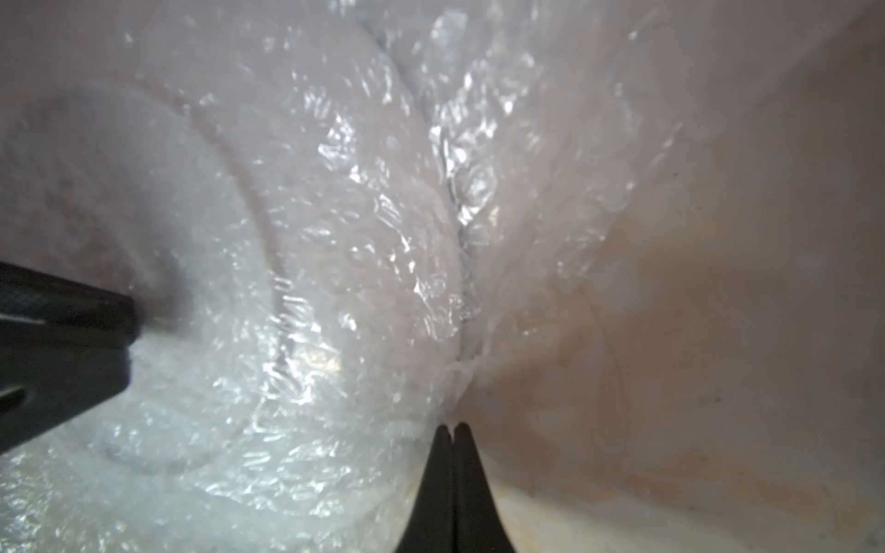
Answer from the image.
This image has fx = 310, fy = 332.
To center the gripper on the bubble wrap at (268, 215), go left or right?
Left
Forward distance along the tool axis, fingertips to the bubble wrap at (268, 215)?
0.8 inches
